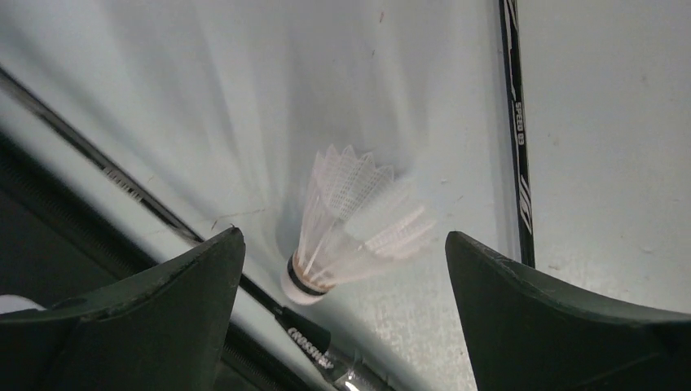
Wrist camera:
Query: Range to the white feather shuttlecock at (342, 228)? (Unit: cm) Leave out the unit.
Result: 18.4
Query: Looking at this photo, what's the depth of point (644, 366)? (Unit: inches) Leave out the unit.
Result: 2.1
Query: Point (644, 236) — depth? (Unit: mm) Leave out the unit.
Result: 197
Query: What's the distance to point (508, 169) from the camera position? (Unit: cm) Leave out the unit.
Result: 17.7
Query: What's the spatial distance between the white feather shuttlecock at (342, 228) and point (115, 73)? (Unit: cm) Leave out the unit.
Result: 12.6
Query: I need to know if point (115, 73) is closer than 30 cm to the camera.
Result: yes
